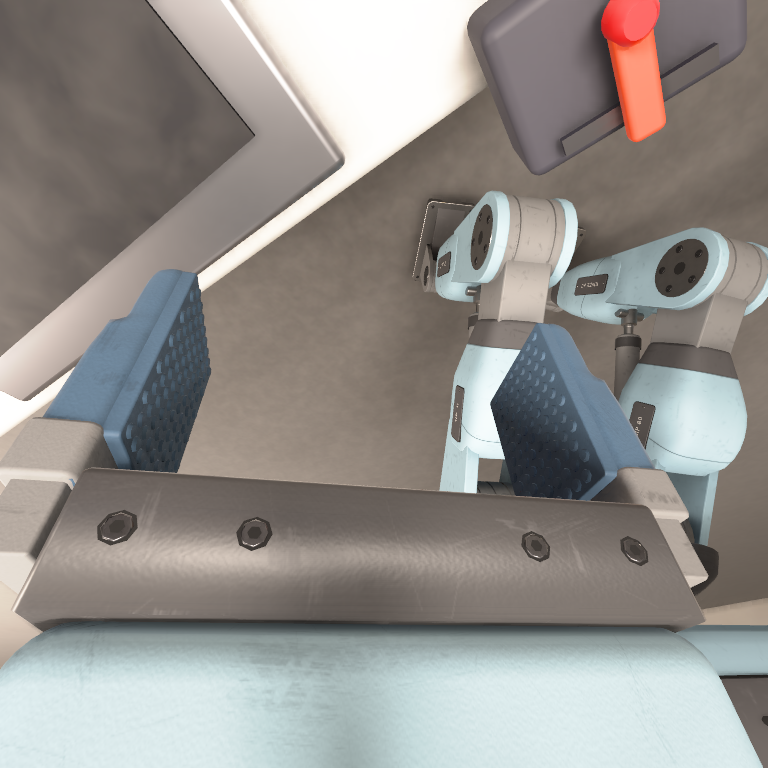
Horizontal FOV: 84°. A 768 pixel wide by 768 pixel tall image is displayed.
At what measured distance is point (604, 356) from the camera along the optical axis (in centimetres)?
148.2

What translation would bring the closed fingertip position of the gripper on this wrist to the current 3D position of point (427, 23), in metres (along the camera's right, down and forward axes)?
(0.031, -0.204, 0.122)

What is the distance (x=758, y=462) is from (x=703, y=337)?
1.98 m

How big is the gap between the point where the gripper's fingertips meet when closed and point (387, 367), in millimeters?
1347

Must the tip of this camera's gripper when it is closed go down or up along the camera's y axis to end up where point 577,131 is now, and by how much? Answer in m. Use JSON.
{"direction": "up", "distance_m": 0.133}

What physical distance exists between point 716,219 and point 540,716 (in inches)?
57.40

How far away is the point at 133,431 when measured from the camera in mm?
78

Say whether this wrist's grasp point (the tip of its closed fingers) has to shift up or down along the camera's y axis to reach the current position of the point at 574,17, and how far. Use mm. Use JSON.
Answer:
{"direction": "up", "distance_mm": 172}

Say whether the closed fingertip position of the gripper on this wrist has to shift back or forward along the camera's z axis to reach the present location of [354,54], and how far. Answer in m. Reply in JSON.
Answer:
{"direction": "forward", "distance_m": 0.131}

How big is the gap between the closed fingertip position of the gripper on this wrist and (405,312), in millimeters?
1195

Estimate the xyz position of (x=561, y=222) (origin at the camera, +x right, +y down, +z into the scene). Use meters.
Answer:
(0.245, -0.222, 0.583)

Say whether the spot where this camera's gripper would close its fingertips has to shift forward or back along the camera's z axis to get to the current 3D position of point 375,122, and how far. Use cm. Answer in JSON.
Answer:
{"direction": "forward", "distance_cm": 15.9}

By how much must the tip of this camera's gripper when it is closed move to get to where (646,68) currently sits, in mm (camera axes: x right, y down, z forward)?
(136, -146, 79)

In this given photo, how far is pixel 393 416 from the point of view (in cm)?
167.8

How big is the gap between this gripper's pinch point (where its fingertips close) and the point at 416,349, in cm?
129.9

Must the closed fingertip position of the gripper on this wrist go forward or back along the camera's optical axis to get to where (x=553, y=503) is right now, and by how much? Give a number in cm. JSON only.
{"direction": "back", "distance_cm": 5.7}

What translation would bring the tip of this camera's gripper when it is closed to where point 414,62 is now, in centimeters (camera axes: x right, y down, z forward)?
(2.4, -19.1, 13.5)

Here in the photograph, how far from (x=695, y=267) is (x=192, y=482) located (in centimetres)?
81.0

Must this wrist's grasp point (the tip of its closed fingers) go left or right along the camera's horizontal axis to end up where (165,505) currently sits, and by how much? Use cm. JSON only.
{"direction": "left", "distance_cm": 2.6}

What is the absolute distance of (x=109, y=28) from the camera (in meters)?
0.23
